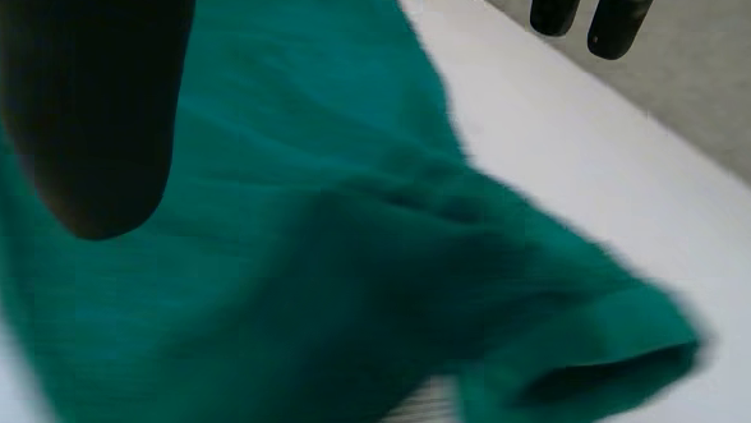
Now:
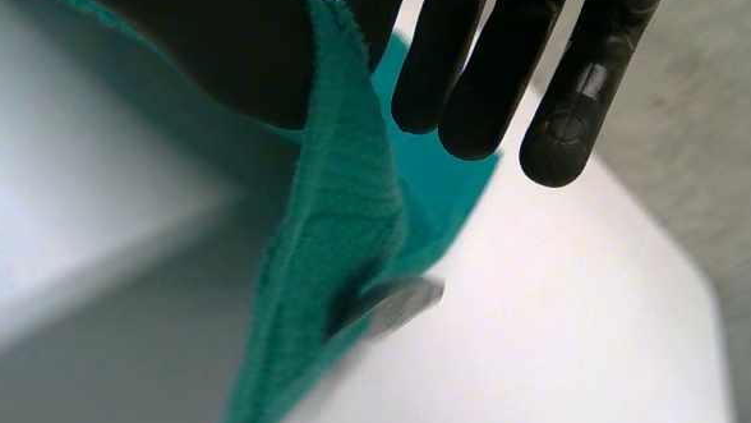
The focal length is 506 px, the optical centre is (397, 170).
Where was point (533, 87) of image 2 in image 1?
[642, 111]
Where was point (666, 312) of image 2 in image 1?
out of view
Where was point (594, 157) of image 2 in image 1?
[729, 176]
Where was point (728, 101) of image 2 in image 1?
out of view
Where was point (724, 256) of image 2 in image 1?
out of view
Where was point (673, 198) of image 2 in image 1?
out of view
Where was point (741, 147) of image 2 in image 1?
out of view
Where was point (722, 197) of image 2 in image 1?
out of view
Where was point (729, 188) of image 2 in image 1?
out of view
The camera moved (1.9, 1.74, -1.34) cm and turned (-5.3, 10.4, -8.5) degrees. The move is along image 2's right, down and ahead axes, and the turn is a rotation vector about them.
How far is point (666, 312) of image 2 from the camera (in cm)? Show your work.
Match in image 1: out of view, so can't triangulate
Depth ≈ 50.5 cm
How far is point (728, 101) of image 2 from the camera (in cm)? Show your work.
Match in image 1: out of view, so can't triangulate
Depth ≈ 61.7 cm
